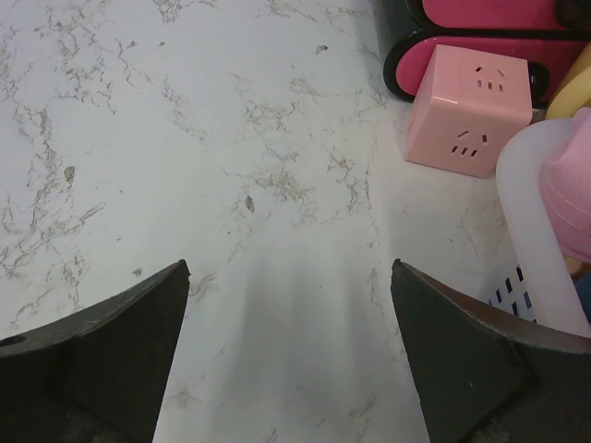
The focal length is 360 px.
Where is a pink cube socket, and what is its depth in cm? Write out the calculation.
Pixel: (473, 101)
Edge pixels: (460, 172), (484, 52)
Apparent size = √((484 - 460)² + (172 - 52)²) = 122 px
True size ≈ 7.8 cm
Depth = focal length × true size / apparent size = 360 × 7.8 / 122 = 23.0 cm
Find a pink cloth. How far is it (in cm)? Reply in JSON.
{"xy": [565, 173], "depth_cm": 11.7}
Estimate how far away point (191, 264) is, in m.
0.217
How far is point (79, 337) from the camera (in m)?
0.076
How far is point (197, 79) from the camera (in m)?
0.301
